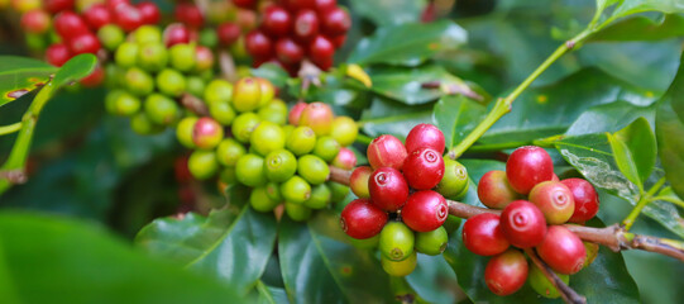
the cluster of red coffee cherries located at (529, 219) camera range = 6.8 in.
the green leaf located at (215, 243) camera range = 9.5 in.
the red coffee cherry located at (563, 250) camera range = 6.9 in.
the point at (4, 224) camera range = 5.3 in.
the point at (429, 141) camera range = 7.9 in.
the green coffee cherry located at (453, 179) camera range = 7.7 in.
